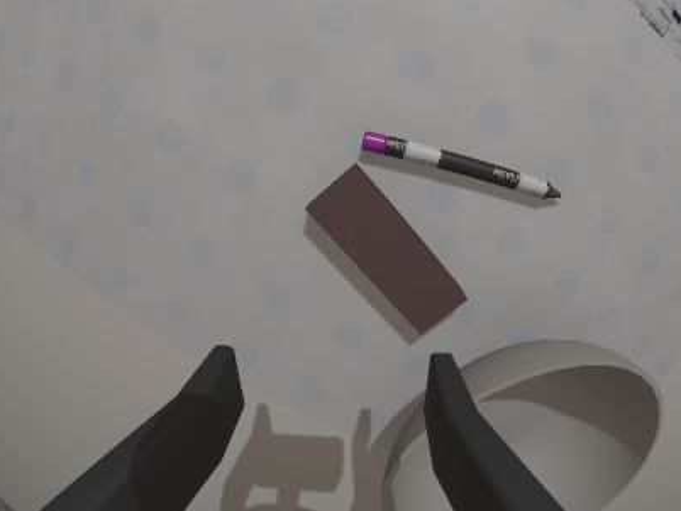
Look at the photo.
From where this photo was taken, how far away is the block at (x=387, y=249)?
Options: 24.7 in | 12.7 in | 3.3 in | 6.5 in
6.5 in

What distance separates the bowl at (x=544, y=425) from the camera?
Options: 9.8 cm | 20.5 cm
20.5 cm

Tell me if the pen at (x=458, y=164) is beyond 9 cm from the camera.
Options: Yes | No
Yes

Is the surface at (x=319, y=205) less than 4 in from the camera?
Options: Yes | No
No

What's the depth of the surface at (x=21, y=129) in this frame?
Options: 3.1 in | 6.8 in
6.8 in

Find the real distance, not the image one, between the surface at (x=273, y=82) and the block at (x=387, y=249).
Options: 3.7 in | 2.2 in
3.7 in

